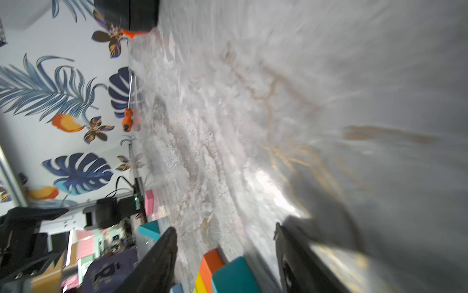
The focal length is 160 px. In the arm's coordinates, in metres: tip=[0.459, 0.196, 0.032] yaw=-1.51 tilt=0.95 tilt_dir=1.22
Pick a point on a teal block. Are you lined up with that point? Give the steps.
Teal block: at (233, 279)
Going straight down, the gripper lands at: (256, 221)
Gap right in the image ≈ -0.007 m
Gap up in the image ≈ -0.038 m
Image right, in the arm's axes = (cos(yaw), sin(yaw)) = (cos(-1.51), sin(-1.51)) = (0.061, -0.998)
Image up, in the arm's axes = (-sin(yaw), cos(yaw)) = (0.998, 0.061)
Move = gap right × image right + gap up × image up = -0.007 × (0.061, -0.998) + (-0.038) × (0.998, 0.061) = (-0.038, 0.005) m
Goal = tip + move = (0.459, 0.196) + (-0.038, 0.005) = (0.421, 0.201) m
Distance to move = √((-0.038)² + 0.005²) = 0.038 m
Lined up (within 0.02 m)? 0.038 ≥ 0.02, so no
